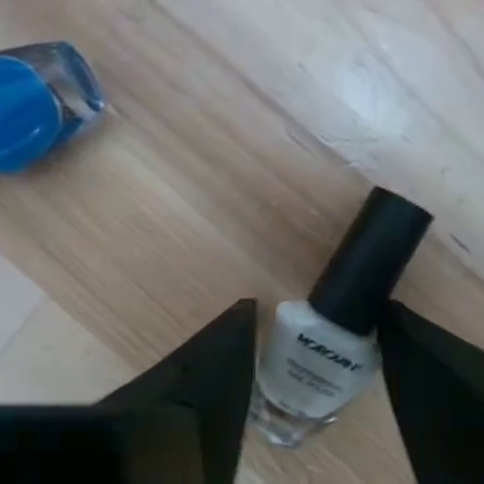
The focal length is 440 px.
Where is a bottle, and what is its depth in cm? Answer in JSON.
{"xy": [319, 363], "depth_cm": 9.0}
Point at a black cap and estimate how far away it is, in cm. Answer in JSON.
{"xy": [358, 281], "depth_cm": 8.7}
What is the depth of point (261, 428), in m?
0.102
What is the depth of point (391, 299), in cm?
10.1
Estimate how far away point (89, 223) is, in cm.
11.3
